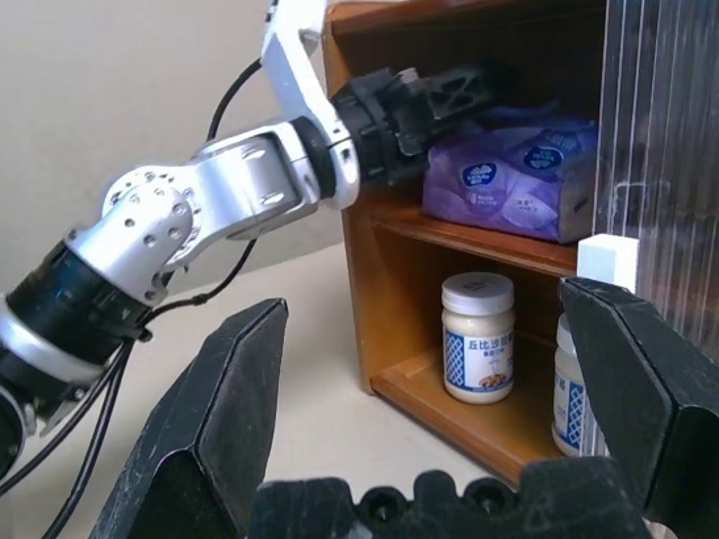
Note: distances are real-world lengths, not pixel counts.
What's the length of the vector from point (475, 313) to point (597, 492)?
32.4 cm
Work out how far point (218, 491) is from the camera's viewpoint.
7.1 cm
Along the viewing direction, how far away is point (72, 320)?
24.3 cm
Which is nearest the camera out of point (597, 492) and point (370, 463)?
point (597, 492)
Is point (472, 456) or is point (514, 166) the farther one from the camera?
point (472, 456)
